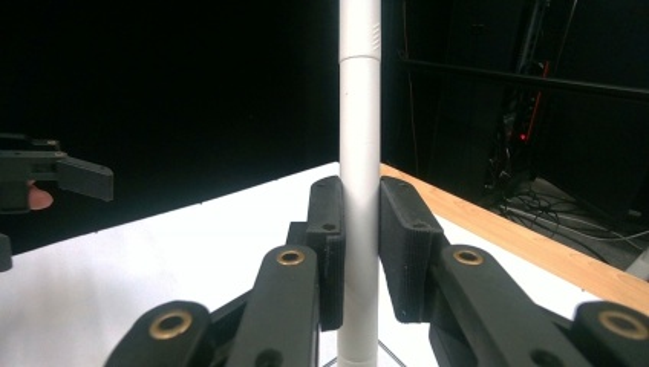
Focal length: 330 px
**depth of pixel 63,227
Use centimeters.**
It's about 61.2 centimeters away.

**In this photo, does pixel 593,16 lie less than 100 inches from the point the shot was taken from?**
yes

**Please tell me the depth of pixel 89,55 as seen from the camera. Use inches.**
Its depth is about 23.3 inches.

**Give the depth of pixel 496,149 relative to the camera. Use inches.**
About 66.4 inches from the camera.

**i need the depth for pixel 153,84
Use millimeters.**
It's 669 millimeters away.

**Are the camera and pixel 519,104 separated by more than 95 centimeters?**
yes

